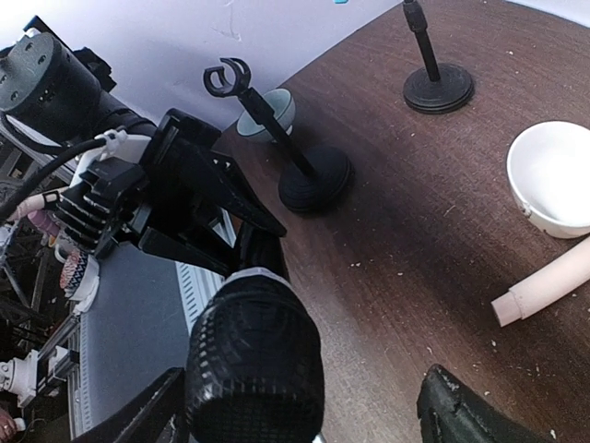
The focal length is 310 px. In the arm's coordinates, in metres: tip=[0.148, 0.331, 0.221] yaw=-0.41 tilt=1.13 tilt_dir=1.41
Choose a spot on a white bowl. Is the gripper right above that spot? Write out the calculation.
White bowl: at (548, 163)
Where the gripper would land: (304, 386)
Offset right in the picture ≈ 0.192 m
Offset up in the picture ≈ 0.177 m
Picture right, in the arm's axes = (cos(yaw), sin(yaw)) = (cos(-0.41), sin(-0.41)) = (0.917, -0.399)
Picture up, in the arm's axes = (-sin(yaw), cos(yaw)) = (0.399, 0.917)
Move = offset right * picture right + offset up * picture up = 0.192 * (0.917, -0.399) + 0.177 * (0.399, 0.917) = (0.247, 0.086) m
New position = tip + move = (0.148, 0.331) + (0.247, 0.086) = (0.395, 0.417) m
Length of the move = sqrt(0.247^2 + 0.086^2) = 0.262 m
Lined up (within 0.02 m)? 0.262 >= 0.02, so no
